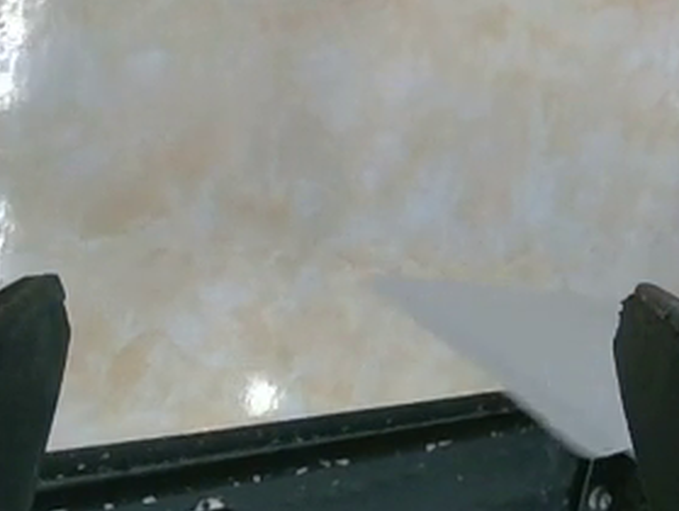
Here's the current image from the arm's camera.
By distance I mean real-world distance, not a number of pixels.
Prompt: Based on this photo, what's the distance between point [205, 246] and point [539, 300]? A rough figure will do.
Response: 203mm

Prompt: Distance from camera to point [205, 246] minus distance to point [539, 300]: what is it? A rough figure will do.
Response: -142mm

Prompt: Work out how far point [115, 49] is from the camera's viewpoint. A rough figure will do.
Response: 278mm

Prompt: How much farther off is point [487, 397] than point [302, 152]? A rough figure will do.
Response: 123mm

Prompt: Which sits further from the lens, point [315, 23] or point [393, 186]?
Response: point [393, 186]

